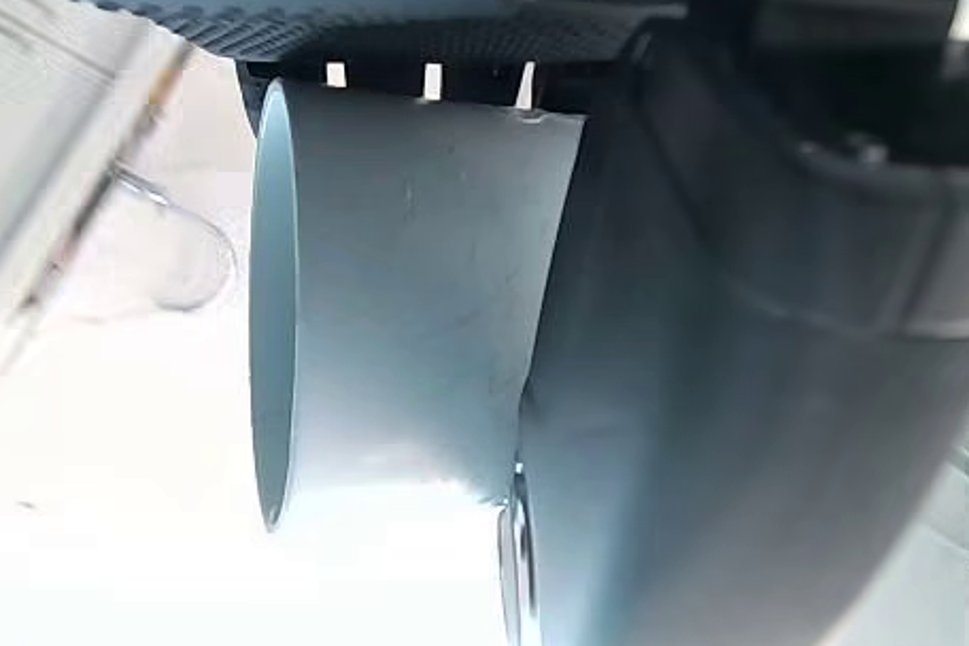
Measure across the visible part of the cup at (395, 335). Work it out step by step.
Real size ≈ 6.4 cm
Opposite edges: (374, 521), (423, 101)
Apparent size = sqrt((423 - 374)^2 + (521 - 101)^2) = 423 px
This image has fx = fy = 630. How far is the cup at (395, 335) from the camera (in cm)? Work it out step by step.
Distance from the camera = focal length * real size / apparent size = 630 * 6.4 / 423 = 9.5 cm
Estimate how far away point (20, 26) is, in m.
0.884
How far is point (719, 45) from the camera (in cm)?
4.8
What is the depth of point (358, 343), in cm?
8.5
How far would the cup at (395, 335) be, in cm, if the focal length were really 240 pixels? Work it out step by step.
Distance from the camera = focal length * real size / apparent size = 240 * 6.4 / 423 = 3.6 cm
